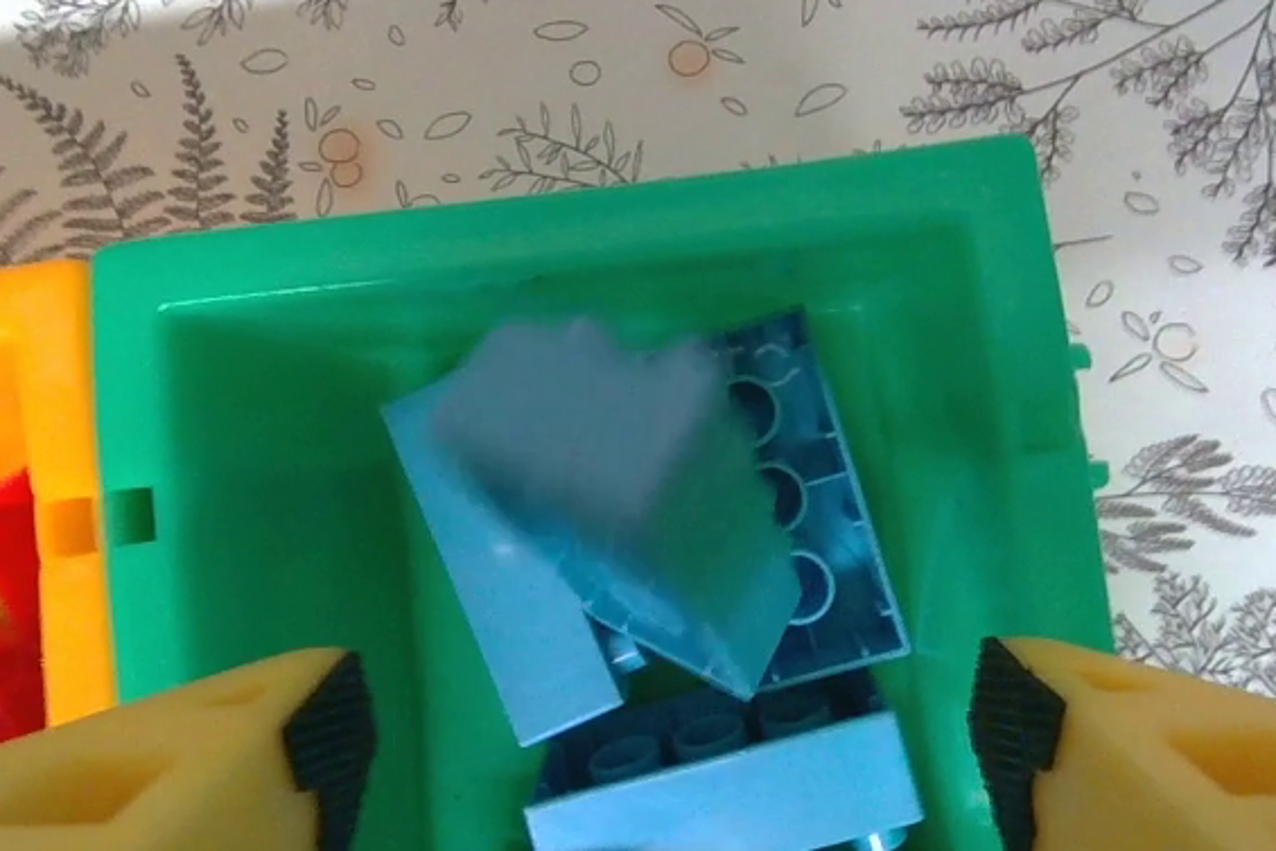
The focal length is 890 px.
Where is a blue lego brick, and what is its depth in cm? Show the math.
Pixel: (687, 788)
Edge pixels: (528, 816), (903, 749)
Size in the image = √((903 − 528)² + (816 − 749)²) = 381 px
Physical size ≈ 6.3 cm
Distance = focal length × physical size / size in the image = 890 × 6.3 / 381 = 14.7 cm
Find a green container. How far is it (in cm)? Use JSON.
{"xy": [265, 531], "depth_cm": 12.6}
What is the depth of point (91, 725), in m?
0.073
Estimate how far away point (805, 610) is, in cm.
15.5
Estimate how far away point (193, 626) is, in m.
0.108
